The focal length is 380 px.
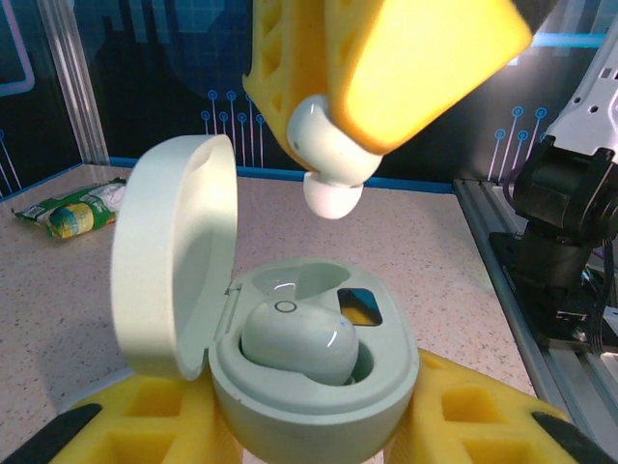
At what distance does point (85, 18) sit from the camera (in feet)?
2.206

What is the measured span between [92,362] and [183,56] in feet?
1.847

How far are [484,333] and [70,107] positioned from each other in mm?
803

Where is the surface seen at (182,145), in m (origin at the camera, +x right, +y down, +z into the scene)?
(-0.021, -0.014, 0.061)

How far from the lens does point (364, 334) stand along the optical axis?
0.233 feet

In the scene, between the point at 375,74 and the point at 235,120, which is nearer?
the point at 375,74

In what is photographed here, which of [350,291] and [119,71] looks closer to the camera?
[350,291]

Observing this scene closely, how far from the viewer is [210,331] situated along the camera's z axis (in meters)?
0.073

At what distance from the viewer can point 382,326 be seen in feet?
0.243

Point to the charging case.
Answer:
[174, 262]

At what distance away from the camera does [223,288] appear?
87 mm

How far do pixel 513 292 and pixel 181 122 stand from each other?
643 millimetres

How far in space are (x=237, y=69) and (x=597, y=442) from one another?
0.683 m

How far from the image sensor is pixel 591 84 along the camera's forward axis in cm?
32.0

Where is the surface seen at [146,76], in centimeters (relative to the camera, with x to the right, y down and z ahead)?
(-30.8, -29.2, 70.6)

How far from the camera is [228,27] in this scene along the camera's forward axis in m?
0.639

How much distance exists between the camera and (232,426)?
64 mm

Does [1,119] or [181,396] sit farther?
[1,119]
